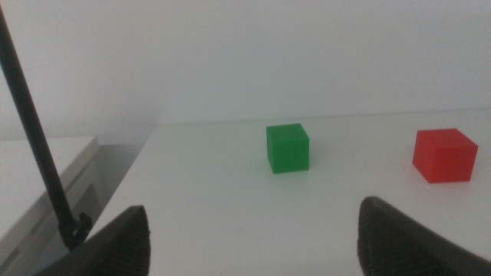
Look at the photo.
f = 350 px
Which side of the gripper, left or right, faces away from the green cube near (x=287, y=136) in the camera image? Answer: left
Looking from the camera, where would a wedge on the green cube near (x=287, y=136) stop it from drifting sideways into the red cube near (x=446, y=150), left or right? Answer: right
